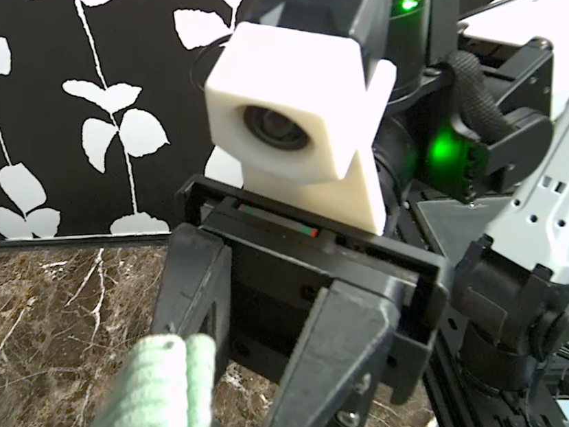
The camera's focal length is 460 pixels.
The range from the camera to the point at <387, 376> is 0.166 meters.
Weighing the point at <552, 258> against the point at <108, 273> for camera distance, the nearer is the point at <552, 258>.
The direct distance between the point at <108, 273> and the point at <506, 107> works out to 0.566 meters.
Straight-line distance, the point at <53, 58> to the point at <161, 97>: 0.170 meters.
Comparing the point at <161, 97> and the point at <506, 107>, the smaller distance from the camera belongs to the point at <506, 107>.
